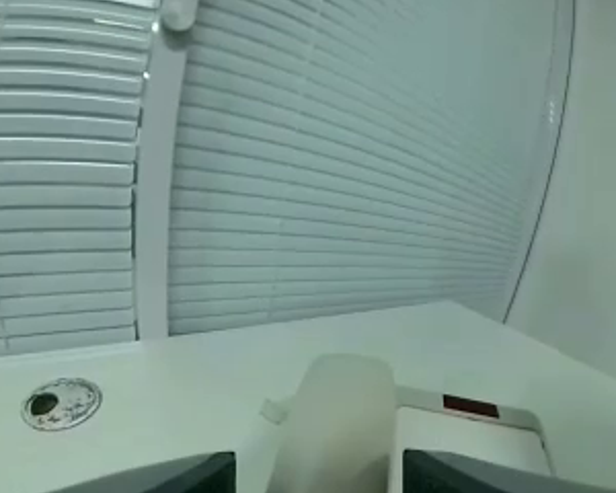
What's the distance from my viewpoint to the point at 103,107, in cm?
27.2 centimeters
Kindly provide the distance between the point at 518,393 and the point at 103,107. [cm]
56.4 centimeters
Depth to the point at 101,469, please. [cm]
15.1 centimeters
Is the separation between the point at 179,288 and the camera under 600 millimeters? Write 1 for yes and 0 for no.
1
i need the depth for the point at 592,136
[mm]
765 millimeters
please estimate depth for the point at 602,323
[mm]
708 millimeters
